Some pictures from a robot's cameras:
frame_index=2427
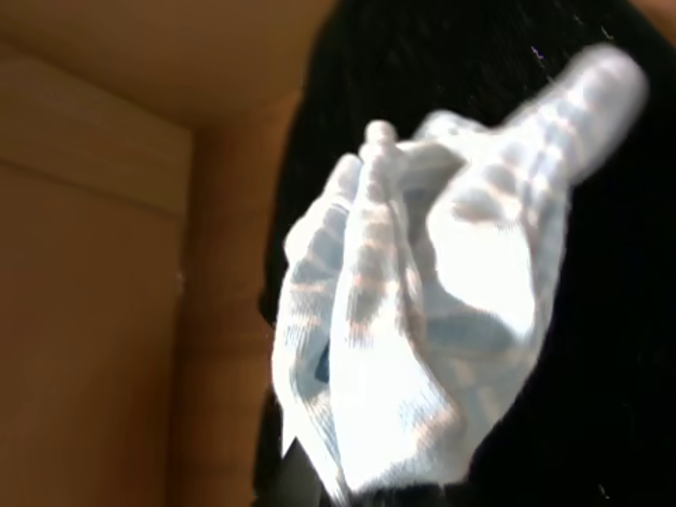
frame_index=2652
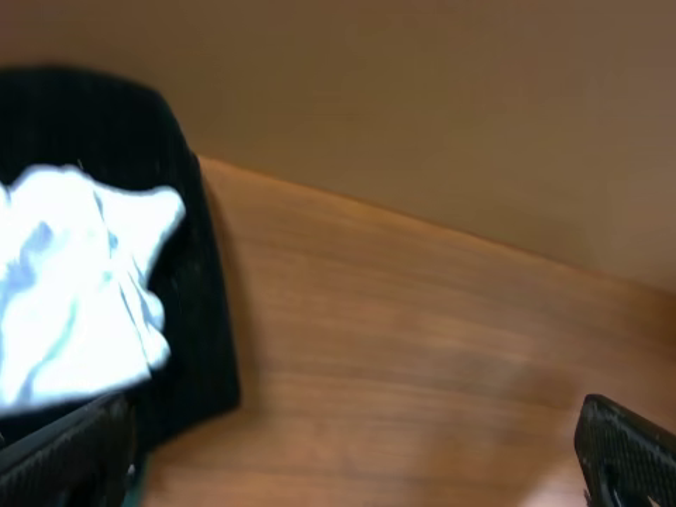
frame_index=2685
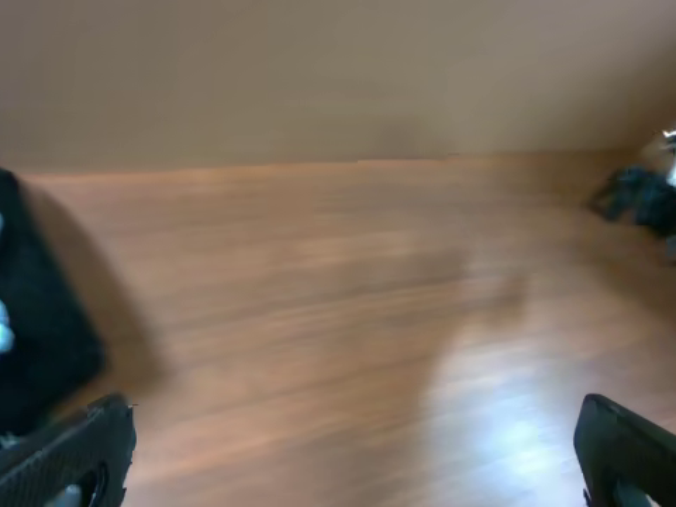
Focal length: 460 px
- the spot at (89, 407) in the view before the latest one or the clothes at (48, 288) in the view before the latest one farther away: The clothes at (48, 288) in the view before the latest one
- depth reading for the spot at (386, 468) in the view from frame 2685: 48.7 cm
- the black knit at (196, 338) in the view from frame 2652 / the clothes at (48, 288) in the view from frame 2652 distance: 9.7 cm
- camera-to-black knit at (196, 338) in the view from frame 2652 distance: 33.1 cm
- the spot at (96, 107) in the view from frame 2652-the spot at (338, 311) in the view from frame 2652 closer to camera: The spot at (96, 107) in the view from frame 2652
